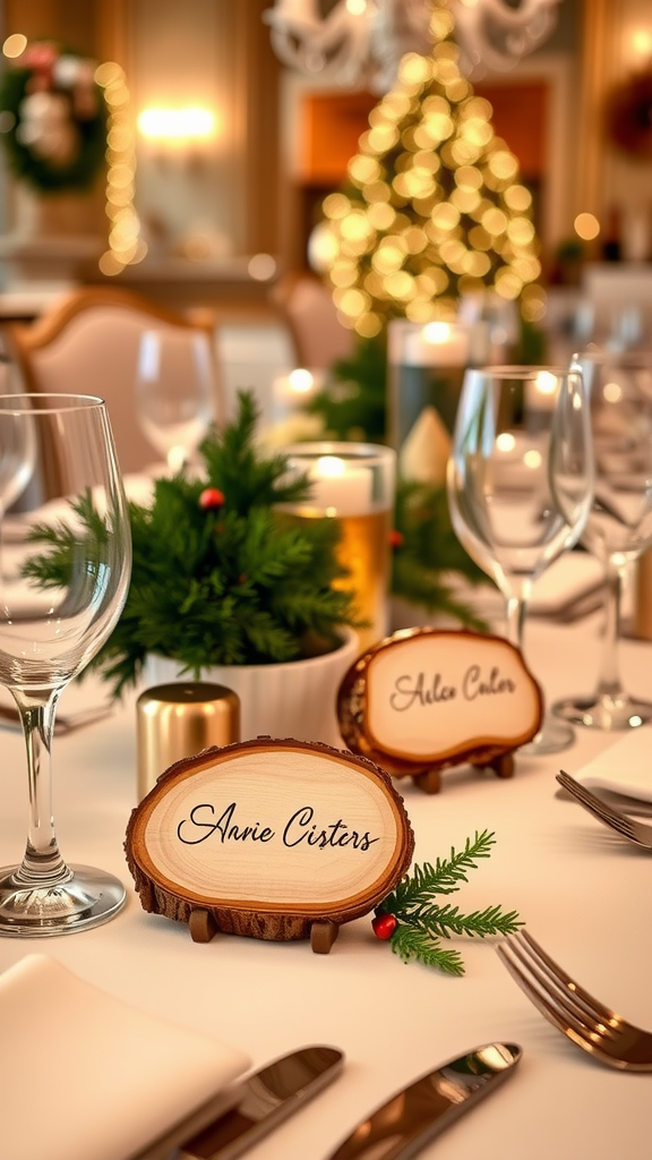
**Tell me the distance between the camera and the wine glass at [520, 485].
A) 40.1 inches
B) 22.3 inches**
A

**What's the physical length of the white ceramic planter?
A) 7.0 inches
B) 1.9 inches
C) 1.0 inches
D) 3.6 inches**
D

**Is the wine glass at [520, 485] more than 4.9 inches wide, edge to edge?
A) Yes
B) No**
B

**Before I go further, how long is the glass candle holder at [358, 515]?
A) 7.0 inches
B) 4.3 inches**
B

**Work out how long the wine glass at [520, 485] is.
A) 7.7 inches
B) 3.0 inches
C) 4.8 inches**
A

